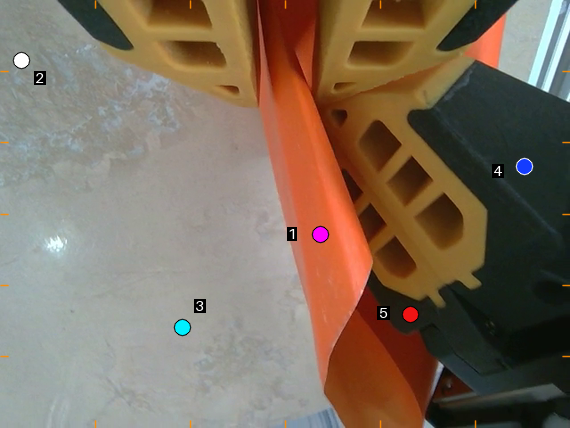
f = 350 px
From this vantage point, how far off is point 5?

92 millimeters.

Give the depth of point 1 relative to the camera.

78 millimeters.

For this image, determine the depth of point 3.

372 millimeters.

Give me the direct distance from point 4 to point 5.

45 millimeters.

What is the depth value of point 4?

67 millimeters.

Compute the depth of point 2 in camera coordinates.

206 millimeters.

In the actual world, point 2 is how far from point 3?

272 millimeters.

